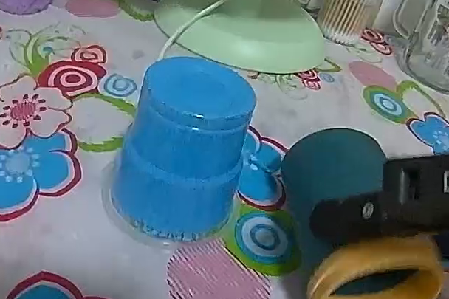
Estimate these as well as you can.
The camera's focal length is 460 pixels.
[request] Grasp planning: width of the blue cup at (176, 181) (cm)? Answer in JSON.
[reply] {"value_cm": 6}
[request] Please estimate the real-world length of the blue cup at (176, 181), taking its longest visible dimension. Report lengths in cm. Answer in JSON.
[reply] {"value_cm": 9}
